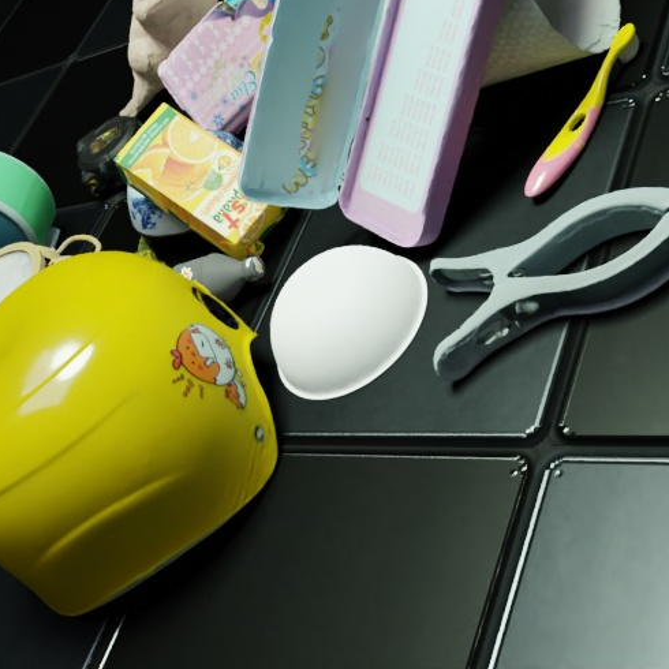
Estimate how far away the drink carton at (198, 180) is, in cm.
91.0
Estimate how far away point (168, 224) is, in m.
0.959
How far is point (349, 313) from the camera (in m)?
0.749
